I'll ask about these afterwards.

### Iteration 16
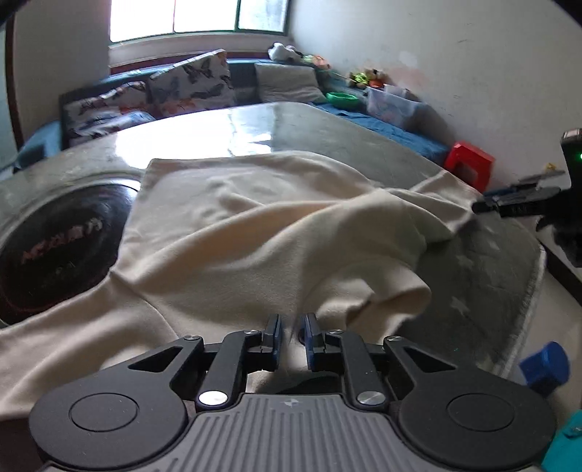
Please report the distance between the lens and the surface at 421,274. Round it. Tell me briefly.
Roughly 22 cm.


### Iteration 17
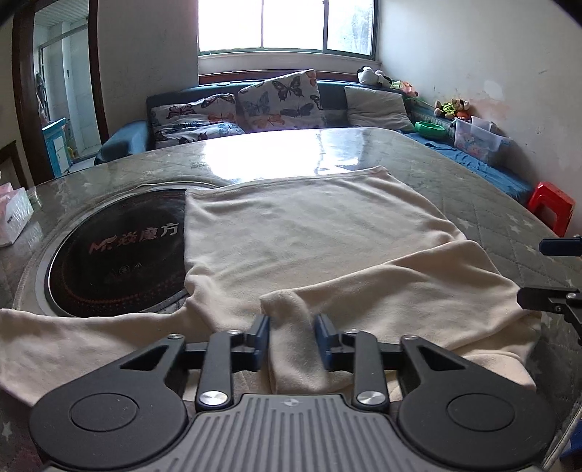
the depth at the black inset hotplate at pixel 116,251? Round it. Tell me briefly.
Approximately 24 cm.

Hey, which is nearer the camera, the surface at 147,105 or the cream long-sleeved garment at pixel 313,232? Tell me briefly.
The cream long-sleeved garment at pixel 313,232 is the nearer one.

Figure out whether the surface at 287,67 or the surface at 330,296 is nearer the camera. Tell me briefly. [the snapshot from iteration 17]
It's the surface at 330,296.

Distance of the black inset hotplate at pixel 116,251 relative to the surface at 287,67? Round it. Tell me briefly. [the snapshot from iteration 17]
Roughly 271 cm.

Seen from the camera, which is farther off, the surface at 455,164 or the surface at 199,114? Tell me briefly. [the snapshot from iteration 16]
The surface at 455,164 is the more distant one.

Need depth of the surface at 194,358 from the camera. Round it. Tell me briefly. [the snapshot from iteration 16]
The surface at 194,358 sits about 8 cm away.

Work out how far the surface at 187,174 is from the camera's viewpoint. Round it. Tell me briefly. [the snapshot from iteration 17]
The depth is 38 cm.

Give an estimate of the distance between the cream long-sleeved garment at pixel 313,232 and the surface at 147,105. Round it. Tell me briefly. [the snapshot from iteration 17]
Around 192 cm.

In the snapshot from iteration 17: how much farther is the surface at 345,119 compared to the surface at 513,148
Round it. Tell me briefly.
My estimate is 62 cm.

